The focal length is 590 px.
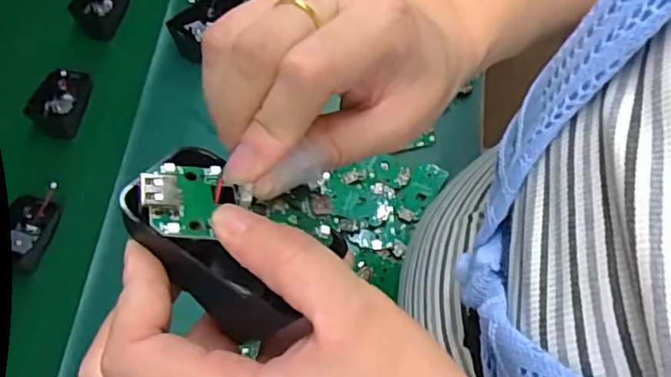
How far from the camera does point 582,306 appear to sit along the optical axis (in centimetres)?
20.0

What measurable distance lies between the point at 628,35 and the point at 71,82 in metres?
0.543

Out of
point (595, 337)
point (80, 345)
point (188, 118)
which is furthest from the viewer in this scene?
point (188, 118)

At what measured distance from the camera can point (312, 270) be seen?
0.171m

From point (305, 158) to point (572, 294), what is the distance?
103 millimetres

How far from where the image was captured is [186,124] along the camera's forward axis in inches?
23.92

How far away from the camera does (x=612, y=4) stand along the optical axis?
0.214 m

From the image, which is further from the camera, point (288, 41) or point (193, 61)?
point (193, 61)

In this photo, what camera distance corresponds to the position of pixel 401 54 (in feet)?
0.642

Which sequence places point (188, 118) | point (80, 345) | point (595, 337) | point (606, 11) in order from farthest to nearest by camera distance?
point (188, 118) > point (80, 345) > point (606, 11) > point (595, 337)

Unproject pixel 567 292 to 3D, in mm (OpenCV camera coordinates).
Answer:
(81, 36, 207)

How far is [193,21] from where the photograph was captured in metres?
0.618

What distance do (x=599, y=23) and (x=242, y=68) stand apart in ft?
0.446

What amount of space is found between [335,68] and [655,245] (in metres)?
0.108

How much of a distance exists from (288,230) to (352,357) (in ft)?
0.140

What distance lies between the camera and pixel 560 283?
0.212 m

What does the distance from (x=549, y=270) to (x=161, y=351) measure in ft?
0.461

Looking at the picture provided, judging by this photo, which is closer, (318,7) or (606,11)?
(318,7)

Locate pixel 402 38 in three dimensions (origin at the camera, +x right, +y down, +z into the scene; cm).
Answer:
(2.2, -4.9, 19.4)

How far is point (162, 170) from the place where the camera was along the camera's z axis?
0.195 meters

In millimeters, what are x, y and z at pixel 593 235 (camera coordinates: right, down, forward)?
(89, 16, 204)

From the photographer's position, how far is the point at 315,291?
0.168 metres

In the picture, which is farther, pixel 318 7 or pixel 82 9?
pixel 82 9
